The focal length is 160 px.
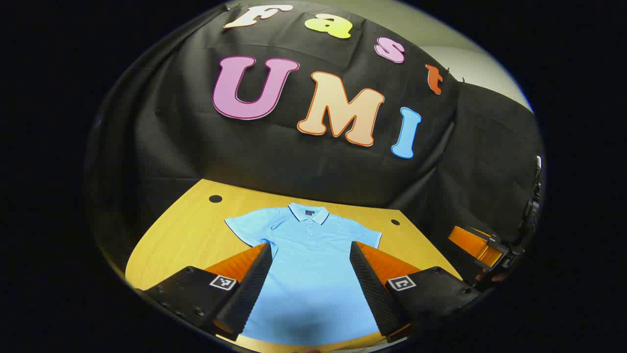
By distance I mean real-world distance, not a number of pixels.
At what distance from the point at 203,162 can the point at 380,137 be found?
0.77m

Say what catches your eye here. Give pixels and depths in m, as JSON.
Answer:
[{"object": "table", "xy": [196, 230], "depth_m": 0.335}]

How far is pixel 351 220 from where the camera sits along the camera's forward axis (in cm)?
59.8

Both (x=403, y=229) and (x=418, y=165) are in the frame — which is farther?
(x=418, y=165)

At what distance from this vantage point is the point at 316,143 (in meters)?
0.58

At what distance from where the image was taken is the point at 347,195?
71.8 centimetres

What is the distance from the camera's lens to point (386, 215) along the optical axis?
28.16 inches

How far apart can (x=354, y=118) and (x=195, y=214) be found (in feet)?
2.28

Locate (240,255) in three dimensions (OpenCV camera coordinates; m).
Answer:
(-0.062, 0.072, 0.109)

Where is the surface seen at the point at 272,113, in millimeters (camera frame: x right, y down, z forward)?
(-149, -272, 500)

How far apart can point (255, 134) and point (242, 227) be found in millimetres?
369

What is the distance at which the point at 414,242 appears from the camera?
0.53m

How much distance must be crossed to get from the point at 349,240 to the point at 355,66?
749 mm

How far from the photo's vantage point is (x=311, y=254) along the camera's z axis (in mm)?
394

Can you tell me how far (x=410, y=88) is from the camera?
517 mm

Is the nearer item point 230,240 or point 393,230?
point 230,240

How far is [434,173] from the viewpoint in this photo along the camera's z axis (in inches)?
30.00

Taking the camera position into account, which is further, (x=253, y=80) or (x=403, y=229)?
(x=403, y=229)
